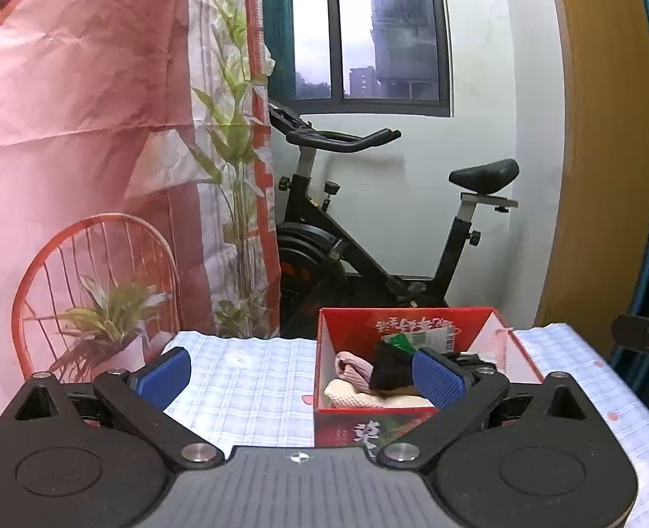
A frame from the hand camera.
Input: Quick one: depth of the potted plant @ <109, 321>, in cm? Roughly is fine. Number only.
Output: 52
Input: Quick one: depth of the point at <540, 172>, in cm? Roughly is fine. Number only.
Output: 97
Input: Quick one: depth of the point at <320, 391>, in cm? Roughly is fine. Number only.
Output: 40
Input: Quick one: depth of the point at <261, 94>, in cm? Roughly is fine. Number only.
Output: 96
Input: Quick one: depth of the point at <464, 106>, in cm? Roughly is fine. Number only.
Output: 121
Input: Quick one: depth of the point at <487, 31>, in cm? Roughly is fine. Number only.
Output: 105
